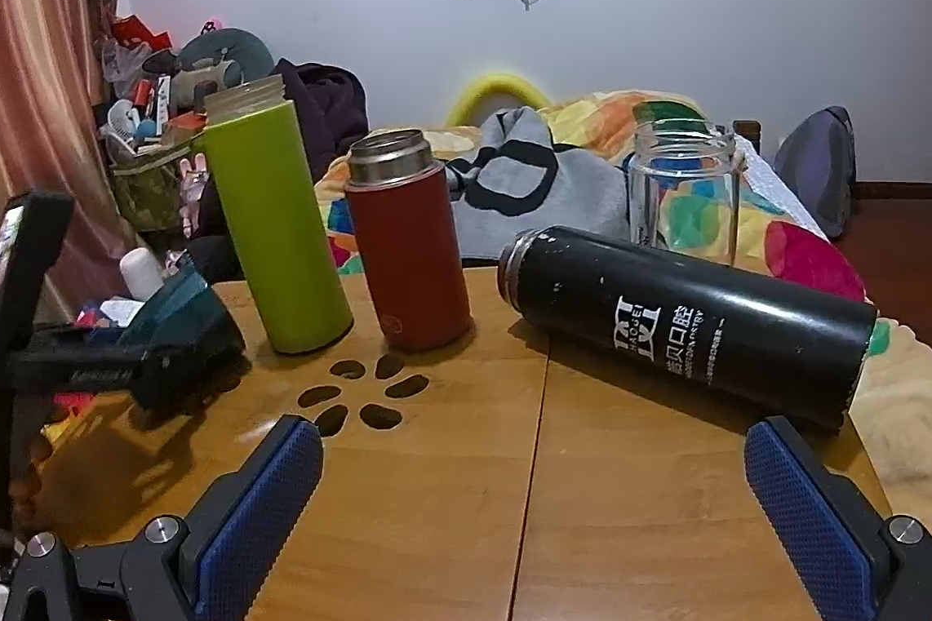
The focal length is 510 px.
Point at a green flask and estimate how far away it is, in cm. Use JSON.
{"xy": [276, 230], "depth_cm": 28.4}
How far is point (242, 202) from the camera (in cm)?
27.2
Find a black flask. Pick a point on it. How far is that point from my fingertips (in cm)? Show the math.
Where the fingertips would meet: pixel (532, 421), depth ≈ 12.9 cm
Black flask: pixel (688, 328), depth ≈ 22.3 cm
Forward = object depth - fingertip depth = 22.3 - 12.9 = 9.4 cm
Right of the fingertips ≈ 7.2 cm
Down from the fingertips ≈ -1.5 cm
Total distance = √(forward² + right² + down²) = √(9.4² + 7.2² + (-1.5)²) = 11.9 cm
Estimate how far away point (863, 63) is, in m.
1.50
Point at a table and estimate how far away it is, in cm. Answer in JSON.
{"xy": [623, 556], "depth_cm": 17.2}
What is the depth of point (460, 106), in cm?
176.7
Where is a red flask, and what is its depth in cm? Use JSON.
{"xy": [410, 246], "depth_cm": 27.7}
